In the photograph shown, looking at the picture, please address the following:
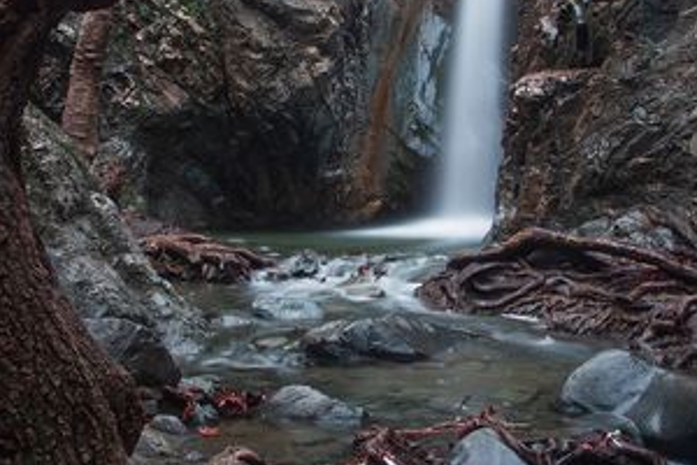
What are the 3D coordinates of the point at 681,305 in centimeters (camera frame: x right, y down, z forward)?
(303, 64, 783)

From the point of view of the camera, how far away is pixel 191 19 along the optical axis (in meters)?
16.0

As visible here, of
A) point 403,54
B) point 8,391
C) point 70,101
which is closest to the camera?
point 8,391

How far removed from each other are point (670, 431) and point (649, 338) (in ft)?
9.25

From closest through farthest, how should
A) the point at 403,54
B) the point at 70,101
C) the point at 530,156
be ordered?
the point at 70,101
the point at 530,156
the point at 403,54

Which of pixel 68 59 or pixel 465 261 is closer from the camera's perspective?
pixel 465 261

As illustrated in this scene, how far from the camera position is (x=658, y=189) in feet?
34.1

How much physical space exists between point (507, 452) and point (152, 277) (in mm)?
4628

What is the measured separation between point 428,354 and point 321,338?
38.9 inches

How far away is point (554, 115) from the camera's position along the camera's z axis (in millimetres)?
12399

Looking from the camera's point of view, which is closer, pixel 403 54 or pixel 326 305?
pixel 326 305

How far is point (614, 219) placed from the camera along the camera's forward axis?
420 inches

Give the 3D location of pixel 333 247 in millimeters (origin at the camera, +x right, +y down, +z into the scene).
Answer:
(-289, 238, 15565)

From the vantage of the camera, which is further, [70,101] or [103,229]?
[70,101]

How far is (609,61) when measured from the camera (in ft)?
38.5

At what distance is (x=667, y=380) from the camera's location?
549 cm

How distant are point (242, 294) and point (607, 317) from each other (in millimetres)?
4622

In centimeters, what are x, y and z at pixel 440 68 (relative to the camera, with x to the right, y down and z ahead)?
(222, -402, 2033)

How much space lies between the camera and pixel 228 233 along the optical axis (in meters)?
17.7

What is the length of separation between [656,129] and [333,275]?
4706 mm

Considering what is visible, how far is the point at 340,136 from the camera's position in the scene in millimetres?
18574

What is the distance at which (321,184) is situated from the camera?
18605mm

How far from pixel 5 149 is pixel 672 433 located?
426 centimetres
